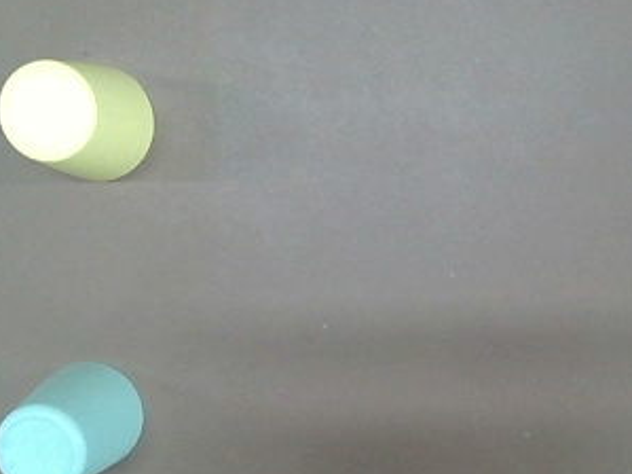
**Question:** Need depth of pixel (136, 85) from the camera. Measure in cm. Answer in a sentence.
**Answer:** Pixel (136, 85) sits about 54.4 centimeters away.

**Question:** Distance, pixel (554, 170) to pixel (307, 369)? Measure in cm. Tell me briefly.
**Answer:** About 20.9 centimeters, straight-line.

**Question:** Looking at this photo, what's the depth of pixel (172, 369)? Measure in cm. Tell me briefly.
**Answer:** Depth: 55.9 centimeters.

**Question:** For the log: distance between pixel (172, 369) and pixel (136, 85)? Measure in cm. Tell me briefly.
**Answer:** Close to 18.9 centimeters.

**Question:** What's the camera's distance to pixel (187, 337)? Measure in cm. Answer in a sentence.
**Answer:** It's roughly 55.7 centimeters from the lens.

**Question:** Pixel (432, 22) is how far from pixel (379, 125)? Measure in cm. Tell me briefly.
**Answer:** Looks like 7.4 centimeters.

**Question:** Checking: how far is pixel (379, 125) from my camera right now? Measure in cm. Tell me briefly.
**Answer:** About 53.8 centimeters from the camera.

